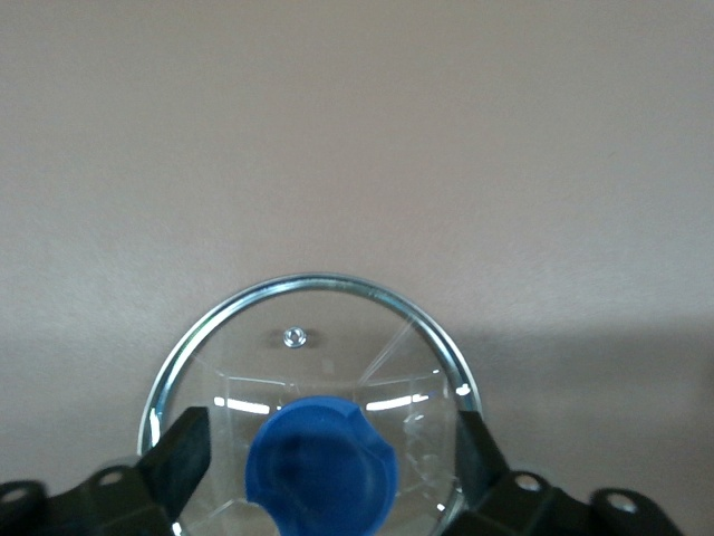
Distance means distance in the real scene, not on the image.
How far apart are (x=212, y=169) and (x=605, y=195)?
237 millimetres

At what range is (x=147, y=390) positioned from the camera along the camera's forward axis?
0.221 metres

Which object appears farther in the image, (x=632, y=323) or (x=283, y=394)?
(x=632, y=323)

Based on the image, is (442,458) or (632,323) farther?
(632,323)

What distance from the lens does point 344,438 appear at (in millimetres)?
174

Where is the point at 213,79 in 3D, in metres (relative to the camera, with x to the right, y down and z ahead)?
(-0.085, -0.111, 0.248)

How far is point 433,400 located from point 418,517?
61 millimetres

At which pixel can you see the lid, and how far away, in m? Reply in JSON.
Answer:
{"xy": [335, 324], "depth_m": 0.237}

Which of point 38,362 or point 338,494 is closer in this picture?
point 338,494

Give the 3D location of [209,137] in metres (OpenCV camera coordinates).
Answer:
(-0.085, -0.076, 0.243)

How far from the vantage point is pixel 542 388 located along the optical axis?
0.247 meters

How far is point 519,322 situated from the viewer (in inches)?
9.86

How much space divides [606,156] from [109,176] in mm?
296

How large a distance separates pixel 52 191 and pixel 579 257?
0.986ft

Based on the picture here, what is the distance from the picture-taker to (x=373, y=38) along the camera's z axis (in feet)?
0.865

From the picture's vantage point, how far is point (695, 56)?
11.44 inches

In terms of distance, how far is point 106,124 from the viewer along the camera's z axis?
23.7cm

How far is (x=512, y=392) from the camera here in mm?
244
